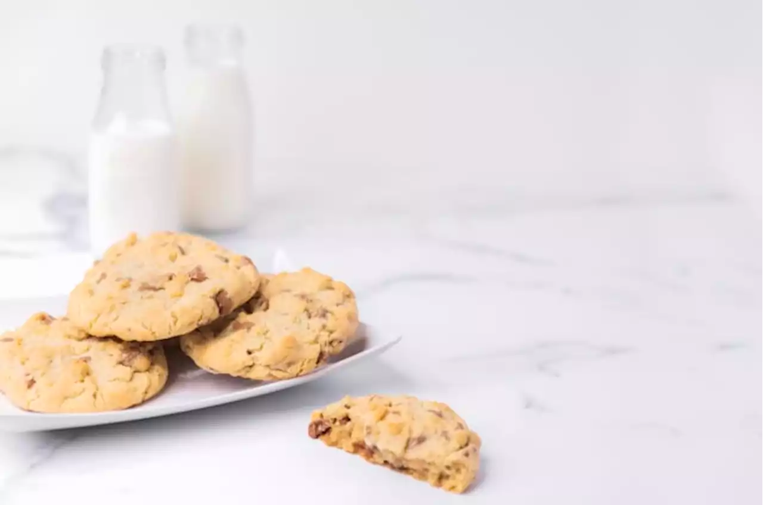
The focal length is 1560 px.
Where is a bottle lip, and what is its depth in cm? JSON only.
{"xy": [133, 56], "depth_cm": 103.0}
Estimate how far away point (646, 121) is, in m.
1.420
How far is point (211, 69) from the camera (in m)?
1.113
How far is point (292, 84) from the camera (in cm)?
135.9
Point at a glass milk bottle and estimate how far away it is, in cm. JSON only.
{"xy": [132, 149], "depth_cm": 105.0}
